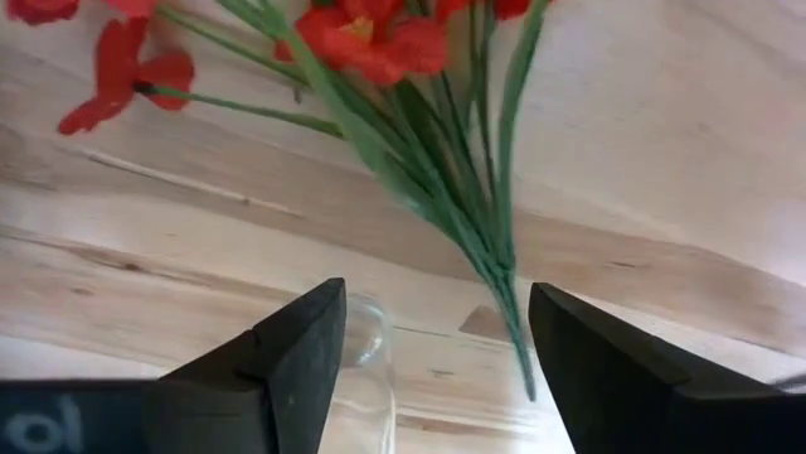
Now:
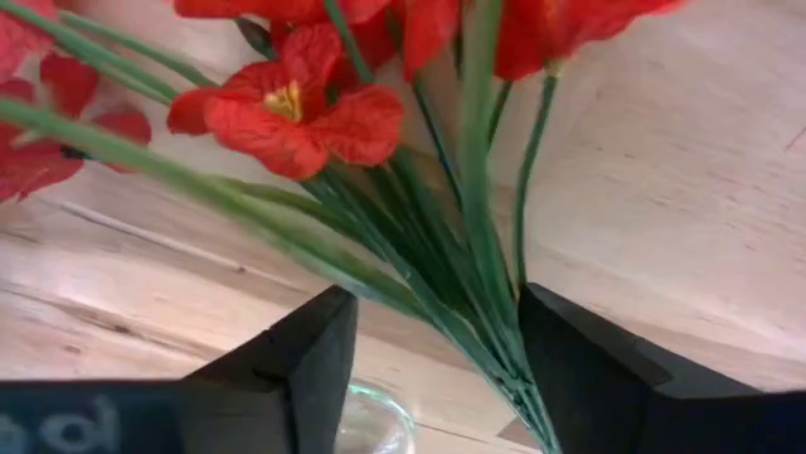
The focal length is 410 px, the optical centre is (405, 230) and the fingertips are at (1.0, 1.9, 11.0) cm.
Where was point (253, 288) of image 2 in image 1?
[256, 217]
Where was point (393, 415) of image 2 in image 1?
[375, 319]
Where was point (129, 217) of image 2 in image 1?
[144, 160]
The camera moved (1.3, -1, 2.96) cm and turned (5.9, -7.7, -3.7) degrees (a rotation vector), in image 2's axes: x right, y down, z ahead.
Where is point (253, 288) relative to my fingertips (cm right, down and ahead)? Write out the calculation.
In image 1: (256, 217)
Lens distortion: small
Corrected for the turn = (256, 217) rotated by (-5.9, 7.7, 3.7) degrees = (315, 251)
Shift in x = 315 - 253 = 62 px
Pixels from centre = 315 - 405 = -90 px
Depth = (focal length × move right - pixels from centre × move ahead) / shift = (410 × 1.3 - (-90) × 2.96) / 62 = (533 - (-266.4)) / 62 = 799.4 / 62 = 12.9 cm
Right of the camera = (x - centre x) × depth / focal length = (253 - 405) × 12.9 / 410 = -4.8 cm
Down from the camera = (y - centre y) × depth / focal length = (288 - 230) × 12.9 / 410 = 1.8 cm
From the fingertips = (right, down, depth) - fingertips = (-4.8, 1.8, 12.9) - (1.0, 1.9, 11.0) = (-5.8, -0.1, 1.9) cm
Between the fingers? no
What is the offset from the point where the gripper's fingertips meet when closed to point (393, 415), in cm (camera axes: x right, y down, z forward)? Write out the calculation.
In image 1: (375, 319)
Lens distortion: small
Corrected for the turn = (375, 319) rotated by (-5.9, 7.7, 3.7) degrees = (423, 364)
Shift in y = 364 - 415 = -51 px
Pixels from centre = 364 - 230 = 134 px
Depth = (focal length × move down - pixels from centre × move ahead) / shift = (410 × (-1) - 134 × 2.96) / (-51) = (-410 - 396.64) / (-51) = -806.64 / (-51) = 15.8 cm
Right of the camera = (x - centre x) × depth / focal length = (393 - 405) × 15.8 / 410 = -0.5 cm
Down from the camera = (y - centre y) × depth / focal length = (415 - 230) × 15.8 / 410 = 7.1 cm
From the fingertips = (right, down, depth) - fingertips = (-0.5, 7.1, 15.8) - (1.0, 1.9, 11.0) = (-1.5, 5.2, 4.8) cm
Between the fingers? no
